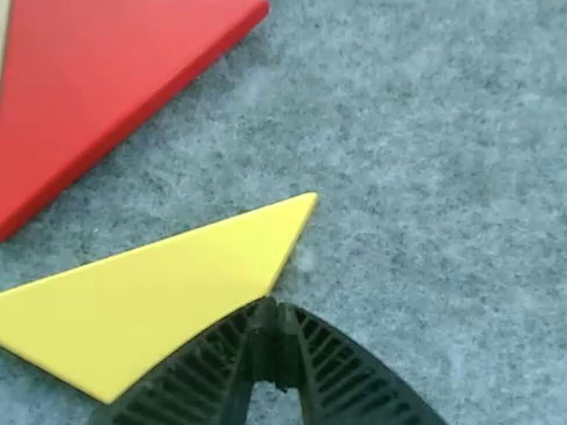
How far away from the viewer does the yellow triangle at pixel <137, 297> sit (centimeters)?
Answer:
About 12.6 cm
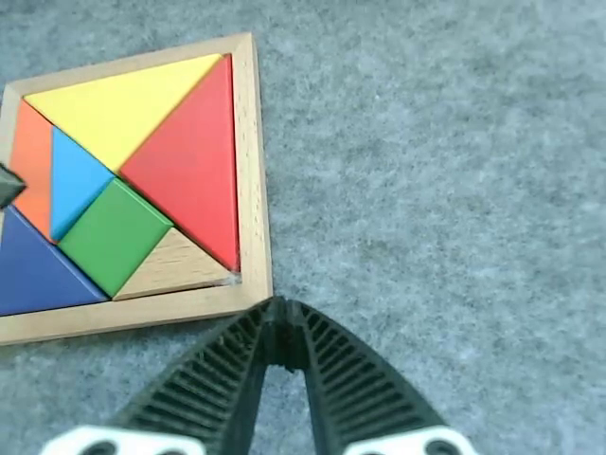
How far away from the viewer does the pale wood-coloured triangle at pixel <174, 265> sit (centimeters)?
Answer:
About 15.2 cm
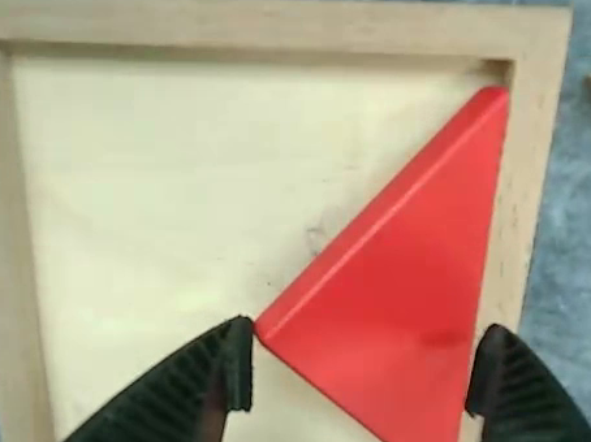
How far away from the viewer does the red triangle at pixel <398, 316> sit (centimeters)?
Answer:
About 12.2 cm
